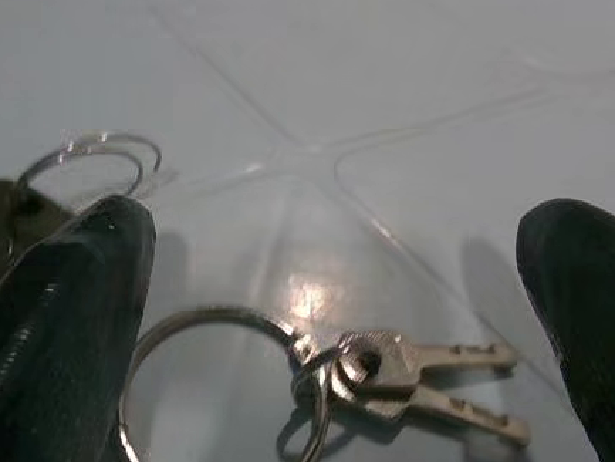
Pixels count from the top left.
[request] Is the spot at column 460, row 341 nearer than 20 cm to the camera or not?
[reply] yes
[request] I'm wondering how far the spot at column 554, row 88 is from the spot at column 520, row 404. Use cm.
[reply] 12.6 cm
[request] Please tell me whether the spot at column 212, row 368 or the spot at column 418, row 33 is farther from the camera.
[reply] the spot at column 418, row 33
